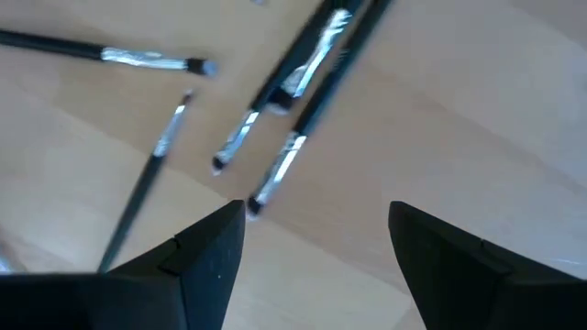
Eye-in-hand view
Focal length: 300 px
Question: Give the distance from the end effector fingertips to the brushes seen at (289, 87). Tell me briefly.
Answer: Something like 6.2cm.

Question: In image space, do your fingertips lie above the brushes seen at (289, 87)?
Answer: No.

